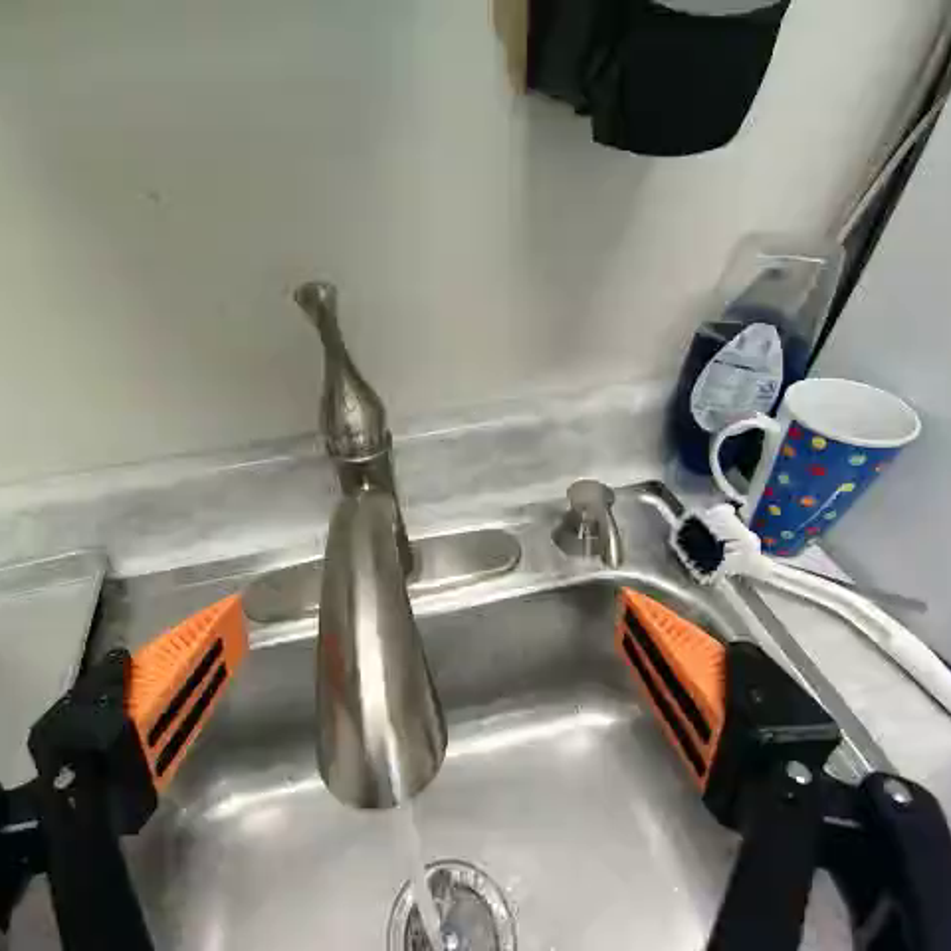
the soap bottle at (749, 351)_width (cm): 9
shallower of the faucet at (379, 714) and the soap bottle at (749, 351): faucet
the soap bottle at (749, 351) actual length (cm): 21
